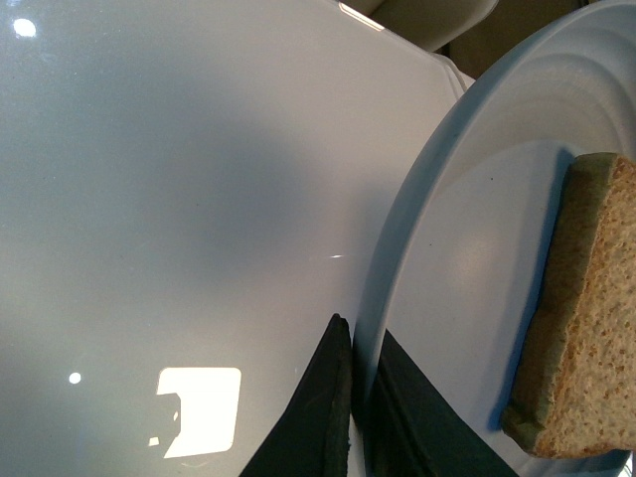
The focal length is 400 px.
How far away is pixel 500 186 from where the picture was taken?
130mm

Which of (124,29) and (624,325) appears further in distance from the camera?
(124,29)

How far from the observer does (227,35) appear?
40.8cm

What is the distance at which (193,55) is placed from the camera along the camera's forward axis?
0.385 m

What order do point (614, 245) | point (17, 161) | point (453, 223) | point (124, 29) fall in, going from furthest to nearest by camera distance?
point (124, 29) > point (17, 161) > point (614, 245) > point (453, 223)

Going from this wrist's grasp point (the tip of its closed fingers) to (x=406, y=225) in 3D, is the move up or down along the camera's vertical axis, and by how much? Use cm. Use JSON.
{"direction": "up", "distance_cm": 2.5}

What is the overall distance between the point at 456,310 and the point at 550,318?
0.044 metres

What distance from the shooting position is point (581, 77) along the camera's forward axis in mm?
136

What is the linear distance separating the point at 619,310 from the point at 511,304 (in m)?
0.041

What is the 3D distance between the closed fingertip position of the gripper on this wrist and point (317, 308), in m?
0.321

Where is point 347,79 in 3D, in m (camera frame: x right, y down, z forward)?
(0.037, -0.205, 0.493)

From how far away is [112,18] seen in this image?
0.347 metres

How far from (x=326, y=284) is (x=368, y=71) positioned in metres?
0.289

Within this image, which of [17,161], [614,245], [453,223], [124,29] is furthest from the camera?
[124,29]

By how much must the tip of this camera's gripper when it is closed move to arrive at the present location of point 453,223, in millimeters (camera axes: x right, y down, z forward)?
(32, -28, 18)

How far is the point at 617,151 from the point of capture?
16.3 centimetres

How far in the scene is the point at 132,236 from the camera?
331 millimetres

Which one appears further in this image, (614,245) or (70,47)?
(70,47)

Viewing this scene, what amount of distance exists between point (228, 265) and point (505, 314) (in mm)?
276

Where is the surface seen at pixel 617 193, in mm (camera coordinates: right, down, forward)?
(111, -19, 145)

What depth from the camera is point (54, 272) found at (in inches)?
11.67

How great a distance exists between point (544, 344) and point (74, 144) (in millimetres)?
348

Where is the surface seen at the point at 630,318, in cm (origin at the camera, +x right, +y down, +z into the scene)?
(11.8, 2.8, 14.8)

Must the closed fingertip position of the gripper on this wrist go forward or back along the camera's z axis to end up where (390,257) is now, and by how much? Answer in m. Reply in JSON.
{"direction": "back", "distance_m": 0.019}

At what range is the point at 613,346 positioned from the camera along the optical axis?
0.475 feet

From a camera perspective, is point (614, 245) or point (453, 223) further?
point (614, 245)

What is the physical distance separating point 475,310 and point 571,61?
88 millimetres
